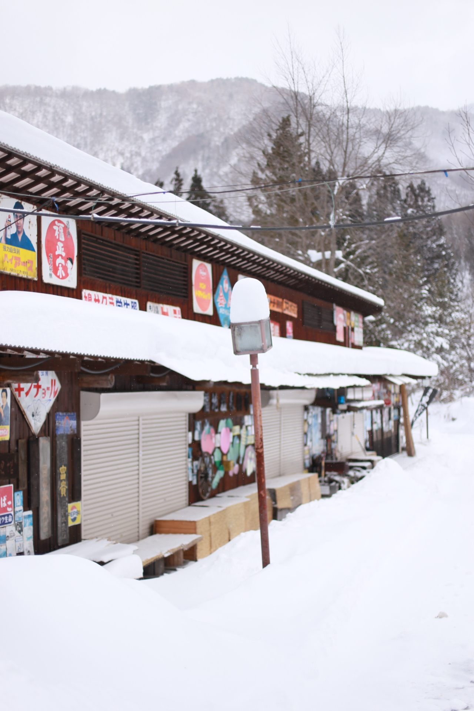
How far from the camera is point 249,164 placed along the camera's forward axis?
111ft

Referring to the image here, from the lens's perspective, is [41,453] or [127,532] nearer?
[41,453]

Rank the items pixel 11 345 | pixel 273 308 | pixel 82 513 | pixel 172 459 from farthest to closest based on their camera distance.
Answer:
pixel 273 308 → pixel 172 459 → pixel 82 513 → pixel 11 345

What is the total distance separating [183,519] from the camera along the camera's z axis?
9039 millimetres

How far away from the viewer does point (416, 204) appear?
161 ft

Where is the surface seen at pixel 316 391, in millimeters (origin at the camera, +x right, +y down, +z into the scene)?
(2295, 1032, 16281)

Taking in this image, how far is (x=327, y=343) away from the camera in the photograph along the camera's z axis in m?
18.7

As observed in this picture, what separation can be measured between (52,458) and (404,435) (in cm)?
1895

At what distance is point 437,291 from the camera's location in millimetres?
43250

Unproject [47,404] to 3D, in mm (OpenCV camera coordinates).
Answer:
(-2444, 632, 7258)

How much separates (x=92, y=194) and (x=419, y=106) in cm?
2339

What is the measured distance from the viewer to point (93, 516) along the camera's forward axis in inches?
318

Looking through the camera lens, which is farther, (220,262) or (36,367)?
(220,262)

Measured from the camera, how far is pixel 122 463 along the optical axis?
8.83 meters

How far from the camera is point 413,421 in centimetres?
2550

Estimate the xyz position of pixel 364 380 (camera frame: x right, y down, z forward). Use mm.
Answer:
(3315, 642, 14688)

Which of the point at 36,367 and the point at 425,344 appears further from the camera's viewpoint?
the point at 425,344

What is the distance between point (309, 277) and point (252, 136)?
20.6 meters

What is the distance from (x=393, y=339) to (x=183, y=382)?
105 ft

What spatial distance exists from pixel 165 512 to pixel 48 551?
2.93 meters

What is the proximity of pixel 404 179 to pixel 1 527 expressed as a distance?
28723 mm

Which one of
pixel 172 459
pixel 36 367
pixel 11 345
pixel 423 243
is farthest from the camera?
pixel 423 243

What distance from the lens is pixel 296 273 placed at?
14727mm
